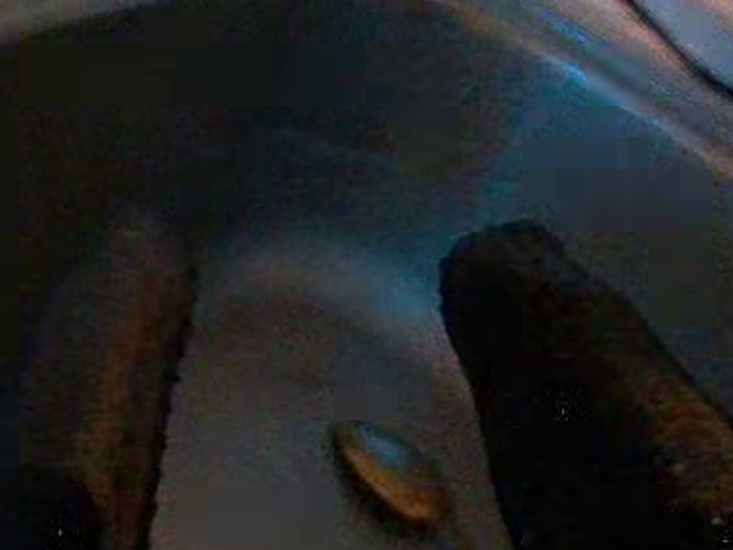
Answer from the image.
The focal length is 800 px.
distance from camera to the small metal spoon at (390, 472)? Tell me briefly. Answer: 362 millimeters.
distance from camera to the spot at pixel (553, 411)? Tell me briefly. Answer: 79 millimeters.
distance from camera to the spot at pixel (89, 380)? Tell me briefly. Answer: 66 millimeters.
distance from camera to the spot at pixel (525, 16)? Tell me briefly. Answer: 359 millimeters.
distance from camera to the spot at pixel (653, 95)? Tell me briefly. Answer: 357 millimeters.
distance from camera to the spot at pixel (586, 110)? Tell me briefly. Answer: 353 millimeters.
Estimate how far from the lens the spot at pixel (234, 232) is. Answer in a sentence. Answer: That's 361 millimeters.
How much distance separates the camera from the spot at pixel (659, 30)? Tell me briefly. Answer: 402 millimeters.
